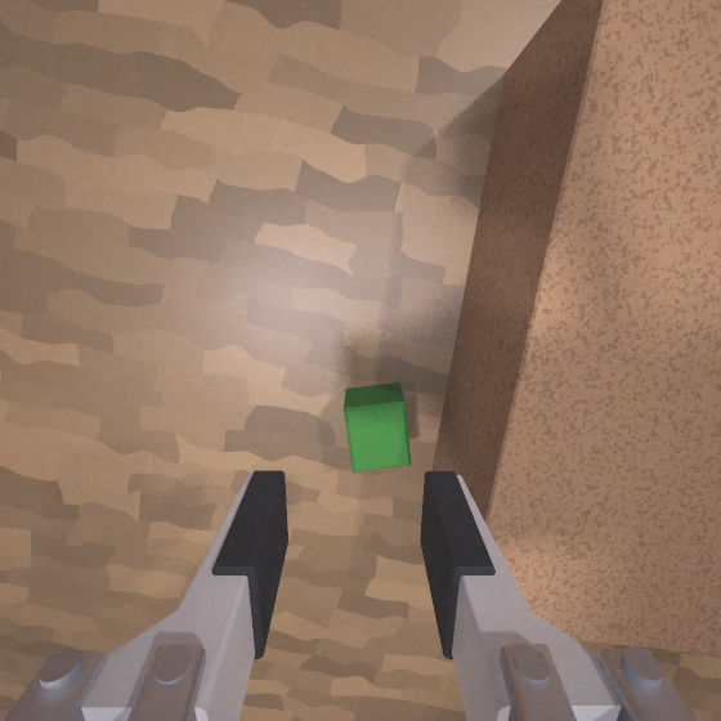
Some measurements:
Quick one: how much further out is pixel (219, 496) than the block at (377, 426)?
4.5 cm
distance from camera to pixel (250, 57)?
17.3 cm
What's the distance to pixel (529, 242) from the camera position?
12.5 cm
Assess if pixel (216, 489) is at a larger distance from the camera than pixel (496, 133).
Yes
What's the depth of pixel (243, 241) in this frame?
19.3 cm
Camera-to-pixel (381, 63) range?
17.4 cm
